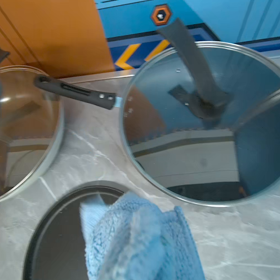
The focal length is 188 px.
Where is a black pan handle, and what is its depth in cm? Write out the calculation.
Pixel: (75, 93)
Edge pixels: (34, 81), (115, 102)
Size in pixels = sqrt((115 - 34)^2 + (102 - 81)^2) = 84 px
Real size ≈ 16.7 cm
Distance from the camera = focal length * real size / size in pixels = 188 * 16.7 / 84 = 37.4 cm
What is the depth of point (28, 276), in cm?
34.7
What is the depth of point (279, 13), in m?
0.413
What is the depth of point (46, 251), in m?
0.362
